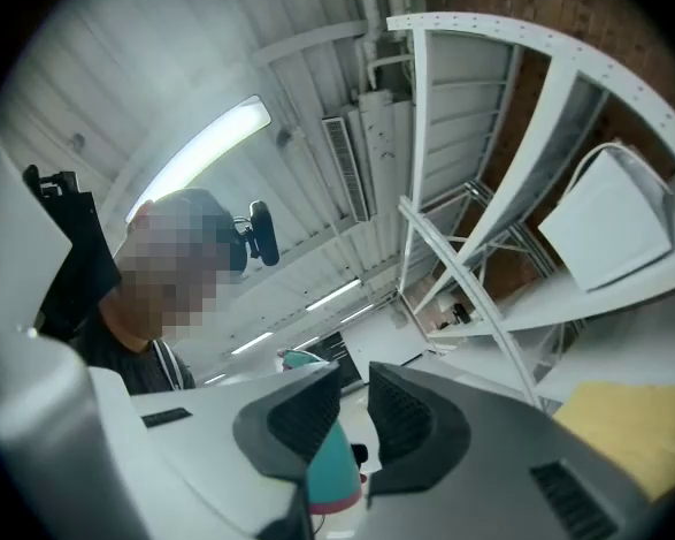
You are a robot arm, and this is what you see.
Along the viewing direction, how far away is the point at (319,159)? Roughly 1.55 m.
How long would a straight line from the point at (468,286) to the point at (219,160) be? Roughly 2.01 m.
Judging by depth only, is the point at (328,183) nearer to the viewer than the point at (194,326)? Yes.
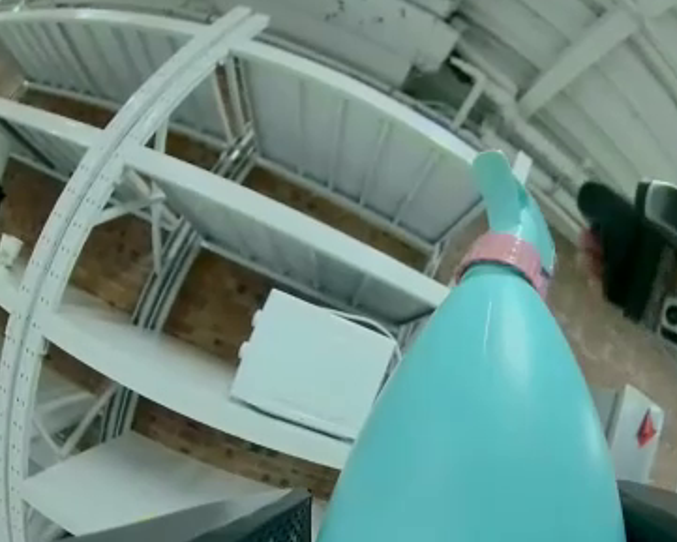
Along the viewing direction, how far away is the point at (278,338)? Roughly 0.62 m.
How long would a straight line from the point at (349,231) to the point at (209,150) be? Roughly 0.78 m.
